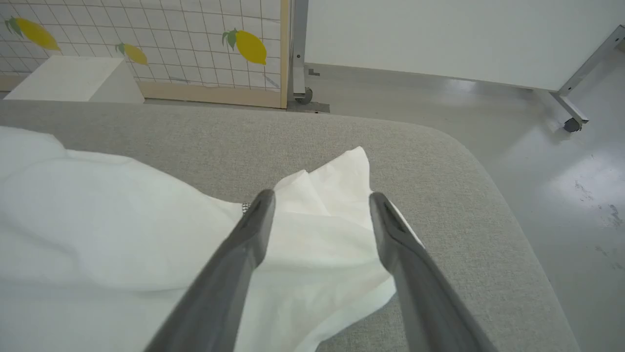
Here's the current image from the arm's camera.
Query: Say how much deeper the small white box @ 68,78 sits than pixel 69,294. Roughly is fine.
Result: 442 mm
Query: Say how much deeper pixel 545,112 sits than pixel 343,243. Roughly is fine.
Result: 805 mm
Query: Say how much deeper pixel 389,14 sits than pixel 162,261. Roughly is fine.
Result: 575 mm
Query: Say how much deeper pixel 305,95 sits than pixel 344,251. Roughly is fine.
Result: 637 mm
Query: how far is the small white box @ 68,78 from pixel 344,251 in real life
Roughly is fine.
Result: 851 mm
